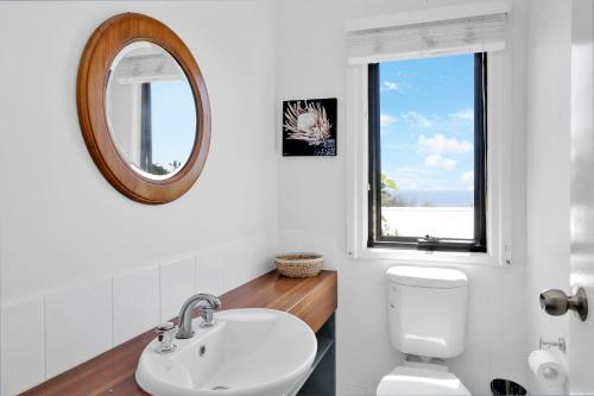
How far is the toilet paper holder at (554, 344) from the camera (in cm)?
135.3
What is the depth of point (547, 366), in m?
1.320
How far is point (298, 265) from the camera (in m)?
2.057
